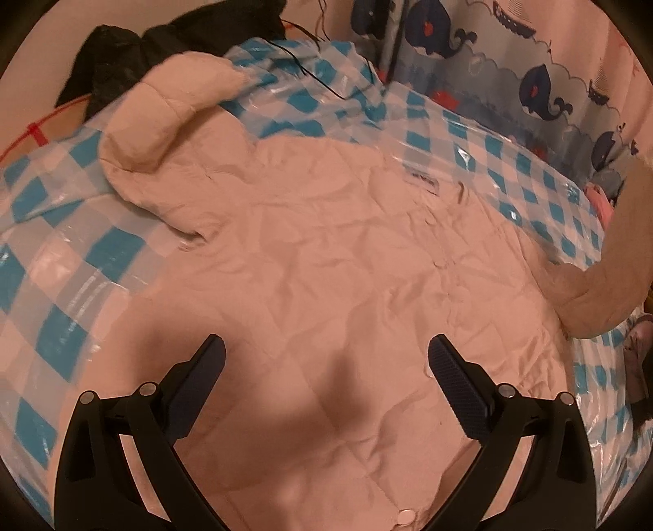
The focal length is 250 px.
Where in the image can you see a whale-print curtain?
(530,81)

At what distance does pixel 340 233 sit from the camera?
24.8 cm

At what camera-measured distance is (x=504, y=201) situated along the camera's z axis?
1.343 ft

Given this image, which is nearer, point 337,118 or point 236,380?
point 236,380

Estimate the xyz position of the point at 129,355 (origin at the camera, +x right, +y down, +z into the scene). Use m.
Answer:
(-0.146, 0.067, 0.137)

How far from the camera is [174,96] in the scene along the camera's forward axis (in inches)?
7.40

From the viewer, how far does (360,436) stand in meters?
0.140

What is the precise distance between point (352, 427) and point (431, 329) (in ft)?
0.356

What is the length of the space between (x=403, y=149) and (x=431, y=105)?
0.841 feet

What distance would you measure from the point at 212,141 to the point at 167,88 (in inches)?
3.62

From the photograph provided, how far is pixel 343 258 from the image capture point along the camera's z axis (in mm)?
228

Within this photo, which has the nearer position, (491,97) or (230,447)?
(230,447)

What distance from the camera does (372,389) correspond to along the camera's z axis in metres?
0.162

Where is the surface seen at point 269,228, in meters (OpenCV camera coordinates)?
(-0.053, -0.035, 0.233)

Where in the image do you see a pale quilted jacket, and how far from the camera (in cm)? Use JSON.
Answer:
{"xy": [327, 253], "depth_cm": 22.8}

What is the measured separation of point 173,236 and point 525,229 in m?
0.573

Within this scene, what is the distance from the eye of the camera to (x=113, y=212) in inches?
7.92

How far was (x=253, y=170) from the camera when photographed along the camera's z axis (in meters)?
0.282

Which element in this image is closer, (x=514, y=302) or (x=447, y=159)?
(x=514, y=302)

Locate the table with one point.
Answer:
(52,327)
